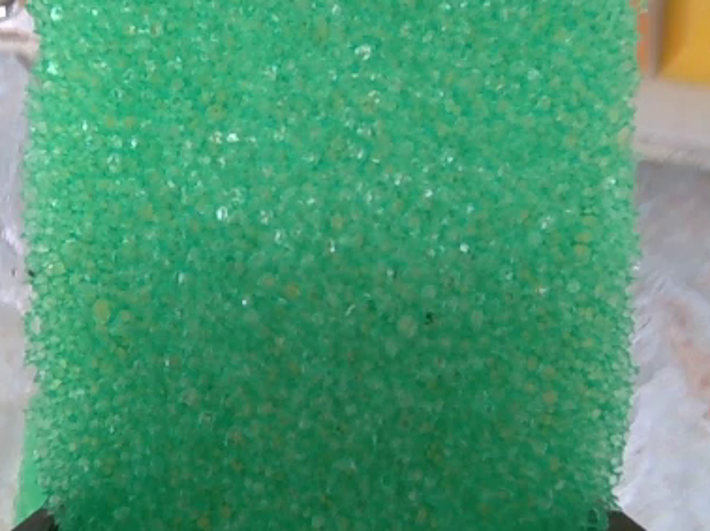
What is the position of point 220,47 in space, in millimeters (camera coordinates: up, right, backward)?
(23, -14, -76)

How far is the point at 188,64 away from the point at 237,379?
3.4 centimetres

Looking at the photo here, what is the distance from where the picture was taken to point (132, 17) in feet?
0.252

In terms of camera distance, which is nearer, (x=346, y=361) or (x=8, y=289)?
(x=346, y=361)

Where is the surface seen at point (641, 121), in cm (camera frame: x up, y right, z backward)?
(5.7, 11.1, -29.2)

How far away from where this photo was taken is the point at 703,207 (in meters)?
0.353

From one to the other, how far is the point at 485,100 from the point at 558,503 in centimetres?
4.2

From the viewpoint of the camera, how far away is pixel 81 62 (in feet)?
0.253

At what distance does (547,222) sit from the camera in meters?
0.076

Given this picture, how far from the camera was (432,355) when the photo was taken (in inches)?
2.99

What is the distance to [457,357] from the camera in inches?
2.99

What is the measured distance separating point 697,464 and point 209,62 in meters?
0.313

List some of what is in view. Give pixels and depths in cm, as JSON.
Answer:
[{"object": "green sponge", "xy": [331, 267], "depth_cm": 7.6}]

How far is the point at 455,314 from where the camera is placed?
0.076 m

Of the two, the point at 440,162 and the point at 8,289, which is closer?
the point at 440,162

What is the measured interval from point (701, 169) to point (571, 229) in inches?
12.53

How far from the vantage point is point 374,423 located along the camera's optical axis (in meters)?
0.076
